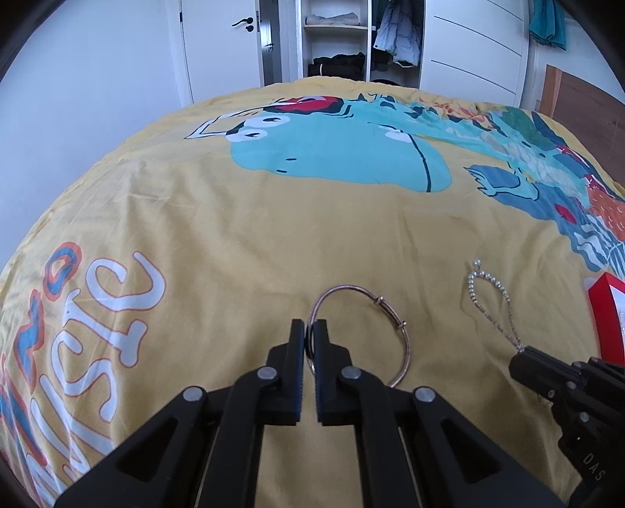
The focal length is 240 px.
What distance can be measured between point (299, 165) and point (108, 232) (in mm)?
242

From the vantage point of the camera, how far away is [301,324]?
114 millimetres

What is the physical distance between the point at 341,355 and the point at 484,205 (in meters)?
0.257

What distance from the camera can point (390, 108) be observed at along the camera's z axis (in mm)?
448

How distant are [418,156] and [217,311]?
32.3cm

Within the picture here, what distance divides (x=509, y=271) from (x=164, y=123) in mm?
827

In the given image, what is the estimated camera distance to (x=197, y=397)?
0.064 meters

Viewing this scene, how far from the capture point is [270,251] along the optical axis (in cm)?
18.6

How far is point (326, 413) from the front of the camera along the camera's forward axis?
0.065 m

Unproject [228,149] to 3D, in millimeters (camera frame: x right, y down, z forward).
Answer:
(-121, -171, 314)

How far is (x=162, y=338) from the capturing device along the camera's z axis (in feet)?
0.442

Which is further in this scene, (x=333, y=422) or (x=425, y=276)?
(x=425, y=276)

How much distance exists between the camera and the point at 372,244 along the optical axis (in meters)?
0.188

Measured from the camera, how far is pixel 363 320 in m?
0.150

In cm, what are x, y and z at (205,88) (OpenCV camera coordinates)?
(-83.0, -139.5, 139.5)

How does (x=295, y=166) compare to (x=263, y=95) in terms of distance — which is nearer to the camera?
(x=295, y=166)

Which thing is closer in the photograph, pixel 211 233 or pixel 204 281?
pixel 204 281

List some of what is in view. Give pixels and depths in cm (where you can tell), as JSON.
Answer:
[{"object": "red box", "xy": [605, 312]}, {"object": "bracelet", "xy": [488, 301]}, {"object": "bed", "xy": [242, 242], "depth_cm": 19.2}, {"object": "thin metal bangle", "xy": [406, 344]}]
